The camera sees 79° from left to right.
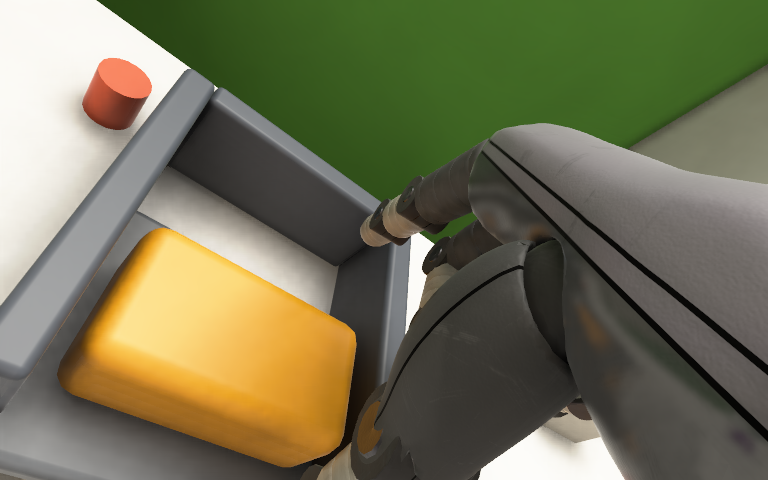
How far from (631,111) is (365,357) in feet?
4.172

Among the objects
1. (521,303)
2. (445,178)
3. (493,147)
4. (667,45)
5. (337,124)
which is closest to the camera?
(521,303)

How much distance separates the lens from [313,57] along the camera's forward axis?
1.190 metres

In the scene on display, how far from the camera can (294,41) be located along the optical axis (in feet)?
3.821

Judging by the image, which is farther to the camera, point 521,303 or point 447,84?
point 447,84

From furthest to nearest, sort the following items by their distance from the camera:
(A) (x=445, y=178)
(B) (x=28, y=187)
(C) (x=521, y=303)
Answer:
1. (B) (x=28, y=187)
2. (A) (x=445, y=178)
3. (C) (x=521, y=303)

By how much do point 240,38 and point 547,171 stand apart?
4.096ft

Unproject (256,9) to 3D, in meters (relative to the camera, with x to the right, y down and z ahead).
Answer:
(-0.302, -0.547, 1.116)

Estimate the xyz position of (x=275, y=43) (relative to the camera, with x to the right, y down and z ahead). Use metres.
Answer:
(-0.270, -0.490, 1.172)

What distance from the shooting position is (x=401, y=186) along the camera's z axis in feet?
4.832

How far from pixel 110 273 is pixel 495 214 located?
14.5 centimetres

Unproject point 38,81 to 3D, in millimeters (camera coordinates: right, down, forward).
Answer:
(-150, -69, 204)

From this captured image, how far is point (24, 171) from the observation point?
0.182m

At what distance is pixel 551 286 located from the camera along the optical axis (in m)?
0.073

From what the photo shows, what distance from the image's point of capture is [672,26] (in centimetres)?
106.5

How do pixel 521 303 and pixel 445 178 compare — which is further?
pixel 445 178

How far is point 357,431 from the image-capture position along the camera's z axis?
0.104 m

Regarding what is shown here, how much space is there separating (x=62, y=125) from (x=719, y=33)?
4.321ft

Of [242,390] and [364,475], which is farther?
[242,390]

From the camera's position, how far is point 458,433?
8.2 cm

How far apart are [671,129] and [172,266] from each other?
137.9 cm

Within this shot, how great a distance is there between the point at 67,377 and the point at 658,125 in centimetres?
142.0

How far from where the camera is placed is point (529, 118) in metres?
1.264
